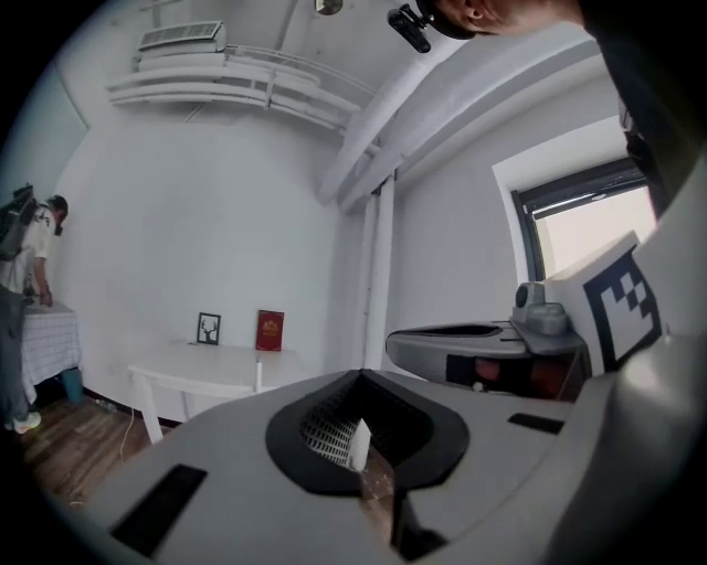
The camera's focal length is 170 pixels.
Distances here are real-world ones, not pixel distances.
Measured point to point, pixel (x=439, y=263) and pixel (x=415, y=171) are 63.7 centimeters apart.
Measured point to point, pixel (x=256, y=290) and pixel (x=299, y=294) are 30.5 centimeters apart.
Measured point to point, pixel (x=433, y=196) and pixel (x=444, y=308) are 66.5 centimeters apart.
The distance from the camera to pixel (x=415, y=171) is 93.4 centimeters.
